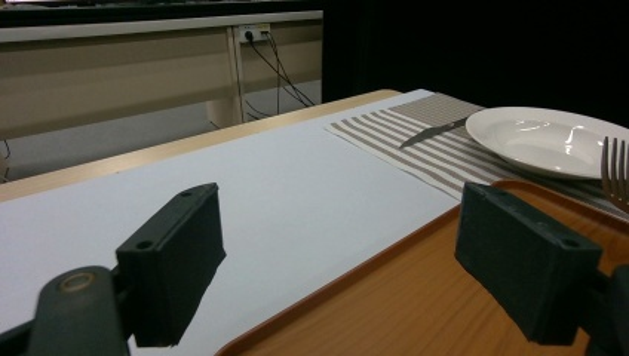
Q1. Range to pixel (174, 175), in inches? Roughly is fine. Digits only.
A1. 16

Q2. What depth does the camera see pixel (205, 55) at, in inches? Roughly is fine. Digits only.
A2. 50

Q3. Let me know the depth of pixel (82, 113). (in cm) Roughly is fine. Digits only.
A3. 115

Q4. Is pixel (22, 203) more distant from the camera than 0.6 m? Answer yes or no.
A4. No

